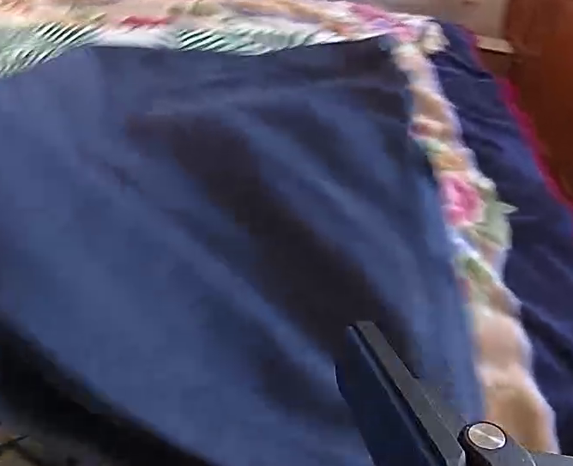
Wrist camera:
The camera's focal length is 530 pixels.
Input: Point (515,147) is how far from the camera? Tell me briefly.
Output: About 91.5 centimetres from the camera.
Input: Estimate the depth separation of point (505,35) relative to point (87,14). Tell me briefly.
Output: About 80.3 centimetres further away.
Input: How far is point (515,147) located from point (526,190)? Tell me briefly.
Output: Somewhere around 13.5 centimetres.
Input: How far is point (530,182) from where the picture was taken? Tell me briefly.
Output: Close to 83.4 centimetres.
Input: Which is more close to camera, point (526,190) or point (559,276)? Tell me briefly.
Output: Should be point (559,276).
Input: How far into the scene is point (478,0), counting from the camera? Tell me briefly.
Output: Looks like 194.7 centimetres.
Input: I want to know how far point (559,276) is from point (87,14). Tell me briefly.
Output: About 115.7 centimetres, straight-line.
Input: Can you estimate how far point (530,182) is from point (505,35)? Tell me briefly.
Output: About 143.1 centimetres.
